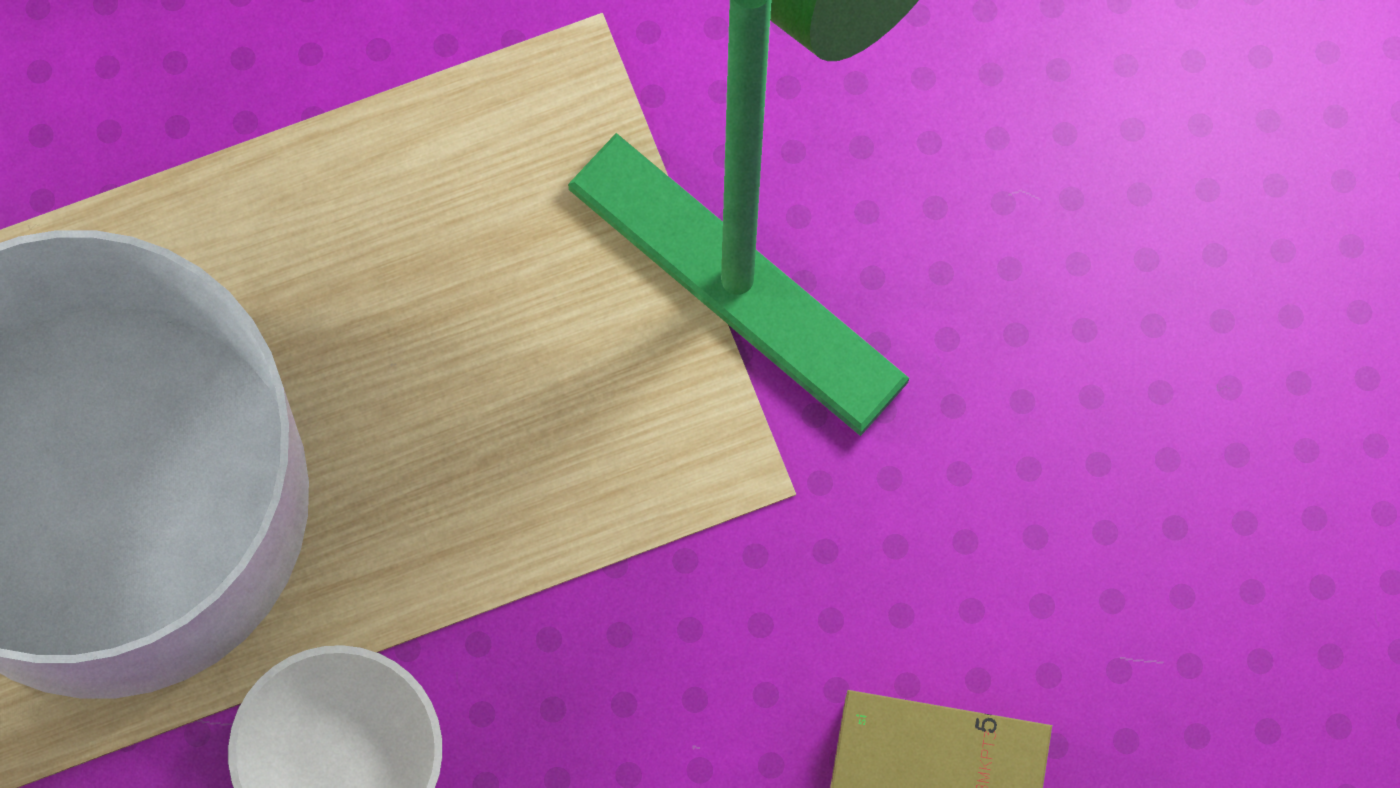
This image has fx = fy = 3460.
Pixel 519,300 lies at roughly 4.7 ft from the camera.
The depth of pixel 293,149 is 4.7 ft.
The camera sees pixel 975,584 at a depth of 4.6 ft.
Taking depth into account, pixel 642,466 and pixel 414,763 are 0.5 ft apart.
As far as I can tell, pixel 414,763 is 4.5 ft from the camera.
From the lens, pixel 205,458 is about 4.6 ft away.
